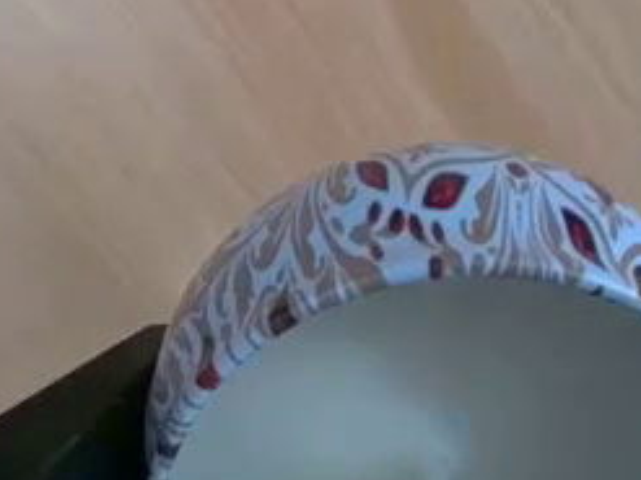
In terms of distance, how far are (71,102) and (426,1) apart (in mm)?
121

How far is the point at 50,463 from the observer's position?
0.232 ft

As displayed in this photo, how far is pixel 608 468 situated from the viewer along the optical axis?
0.089 meters

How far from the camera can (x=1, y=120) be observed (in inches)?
10.89

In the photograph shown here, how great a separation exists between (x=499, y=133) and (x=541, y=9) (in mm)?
43

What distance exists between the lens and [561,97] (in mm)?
279

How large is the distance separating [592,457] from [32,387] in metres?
0.253

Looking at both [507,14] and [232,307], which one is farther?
[507,14]

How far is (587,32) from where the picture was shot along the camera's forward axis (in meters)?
0.273

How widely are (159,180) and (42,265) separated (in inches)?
1.99

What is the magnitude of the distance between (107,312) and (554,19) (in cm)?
18.2

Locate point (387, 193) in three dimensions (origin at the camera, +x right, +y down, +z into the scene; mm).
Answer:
(6, -4, 75)

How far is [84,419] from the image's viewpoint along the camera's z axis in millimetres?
79

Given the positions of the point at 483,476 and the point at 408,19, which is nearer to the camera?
the point at 483,476

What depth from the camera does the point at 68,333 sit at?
0.298m

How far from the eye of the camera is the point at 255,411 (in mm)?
87

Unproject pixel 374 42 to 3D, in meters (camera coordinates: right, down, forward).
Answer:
(0.018, -0.065, 0.273)

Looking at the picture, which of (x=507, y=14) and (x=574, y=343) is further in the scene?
(x=507, y=14)

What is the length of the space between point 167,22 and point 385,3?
70 mm

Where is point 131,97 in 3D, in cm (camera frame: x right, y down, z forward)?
(-6.2, -4.7, 27.6)

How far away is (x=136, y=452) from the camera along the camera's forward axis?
8.8 centimetres
